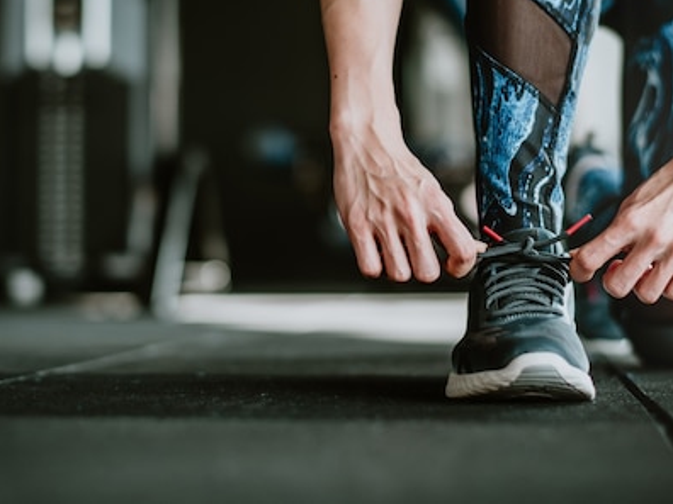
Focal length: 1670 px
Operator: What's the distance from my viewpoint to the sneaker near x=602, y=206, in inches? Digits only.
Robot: 61.4
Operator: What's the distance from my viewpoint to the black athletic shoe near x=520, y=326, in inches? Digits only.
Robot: 46.1
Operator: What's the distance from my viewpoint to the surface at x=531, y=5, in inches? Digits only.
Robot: 49.0
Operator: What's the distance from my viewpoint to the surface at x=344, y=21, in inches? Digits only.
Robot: 48.9
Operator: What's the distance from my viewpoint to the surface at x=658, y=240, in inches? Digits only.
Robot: 45.0
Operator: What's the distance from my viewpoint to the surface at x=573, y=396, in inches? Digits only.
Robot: 45.8
